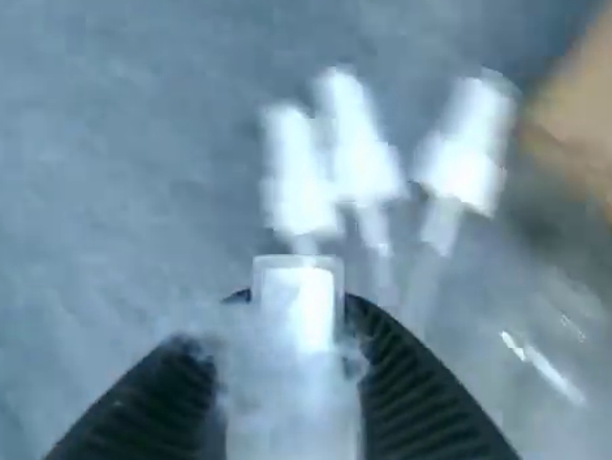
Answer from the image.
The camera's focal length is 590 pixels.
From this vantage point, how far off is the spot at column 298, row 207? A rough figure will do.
About 19 centimeters

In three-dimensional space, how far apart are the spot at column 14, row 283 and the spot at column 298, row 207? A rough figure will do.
About 11 centimeters

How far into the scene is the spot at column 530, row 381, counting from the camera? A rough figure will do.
About 20 centimeters

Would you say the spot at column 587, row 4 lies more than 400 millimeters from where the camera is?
No

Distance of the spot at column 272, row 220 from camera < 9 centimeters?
No

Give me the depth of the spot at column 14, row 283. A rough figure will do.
About 22 centimeters

